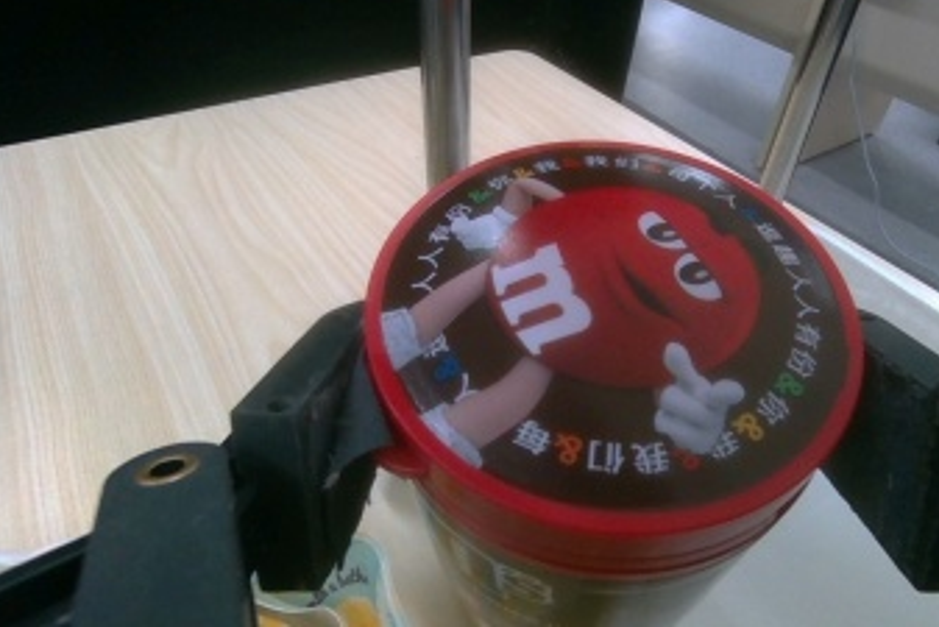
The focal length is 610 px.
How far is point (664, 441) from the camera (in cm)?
6.9
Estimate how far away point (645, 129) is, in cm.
51.4
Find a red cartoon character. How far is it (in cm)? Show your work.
Pixel: (617, 305)
Edges: (386, 327), (756, 309)
Span in pixels = sqrt((756 - 386)^2 + (327 - 309)^2) = 370 px
Actual span ≈ 4.9 cm
Depth = focal length * actual span / span in pixels = 610 * 4.9 / 370 = 8.1 cm
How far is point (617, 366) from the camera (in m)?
0.075
